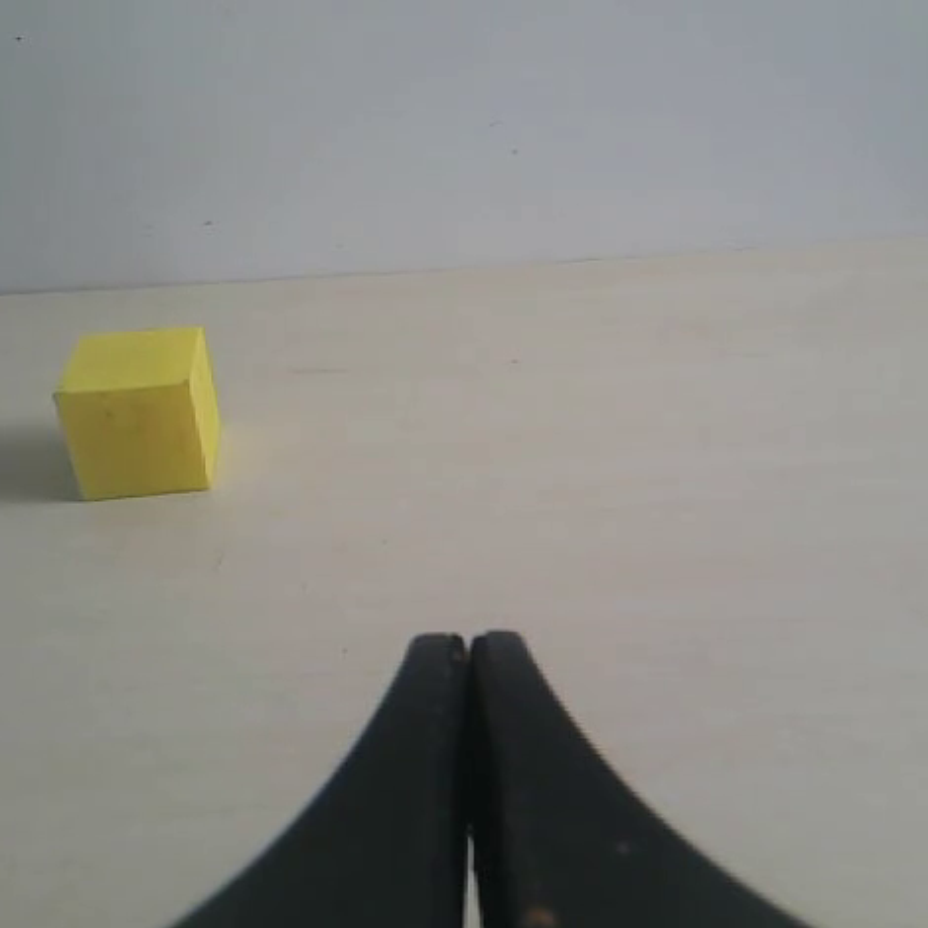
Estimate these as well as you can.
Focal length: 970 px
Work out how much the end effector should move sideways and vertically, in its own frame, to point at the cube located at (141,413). 5.2 in left; 2.5 in down
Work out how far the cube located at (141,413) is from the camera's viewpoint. 16.5 in
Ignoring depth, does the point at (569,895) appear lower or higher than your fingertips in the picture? lower
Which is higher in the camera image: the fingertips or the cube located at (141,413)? the cube located at (141,413)
